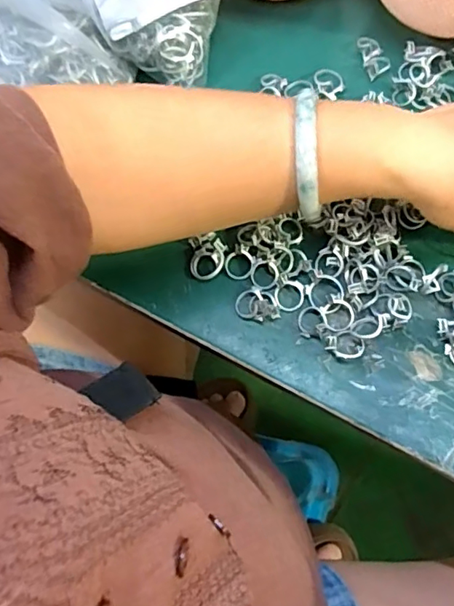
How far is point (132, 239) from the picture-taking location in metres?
0.293

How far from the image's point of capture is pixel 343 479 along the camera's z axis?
99.7 cm

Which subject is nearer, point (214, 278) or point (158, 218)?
point (158, 218)

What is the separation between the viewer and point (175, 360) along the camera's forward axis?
575 mm

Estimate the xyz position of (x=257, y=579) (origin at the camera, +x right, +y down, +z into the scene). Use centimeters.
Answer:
(1.7, 13.5, 27.1)

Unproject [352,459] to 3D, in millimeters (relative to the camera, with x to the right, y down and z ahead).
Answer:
(242, 293, 1005)

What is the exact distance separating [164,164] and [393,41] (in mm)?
244

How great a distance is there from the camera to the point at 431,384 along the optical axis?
0.302 meters

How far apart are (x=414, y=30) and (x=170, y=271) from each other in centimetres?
25.2

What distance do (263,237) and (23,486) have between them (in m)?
0.212

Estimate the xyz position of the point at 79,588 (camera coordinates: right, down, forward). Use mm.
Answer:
(-37, 74, 151)

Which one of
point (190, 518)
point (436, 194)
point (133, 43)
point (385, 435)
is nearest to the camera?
point (190, 518)

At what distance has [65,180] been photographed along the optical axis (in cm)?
25.0

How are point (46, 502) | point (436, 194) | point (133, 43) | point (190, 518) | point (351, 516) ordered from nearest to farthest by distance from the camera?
point (46, 502) → point (190, 518) → point (436, 194) → point (133, 43) → point (351, 516)

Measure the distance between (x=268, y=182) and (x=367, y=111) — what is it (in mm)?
64

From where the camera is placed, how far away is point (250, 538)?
287mm

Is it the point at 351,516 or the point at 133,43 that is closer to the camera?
the point at 133,43

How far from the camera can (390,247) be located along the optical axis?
329 millimetres

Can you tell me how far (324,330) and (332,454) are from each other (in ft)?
2.518

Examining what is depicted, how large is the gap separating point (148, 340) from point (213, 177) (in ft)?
1.003

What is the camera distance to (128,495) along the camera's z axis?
19.3 cm

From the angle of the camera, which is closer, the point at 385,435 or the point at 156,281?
the point at 385,435

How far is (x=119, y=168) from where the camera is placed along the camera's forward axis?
0.262 m
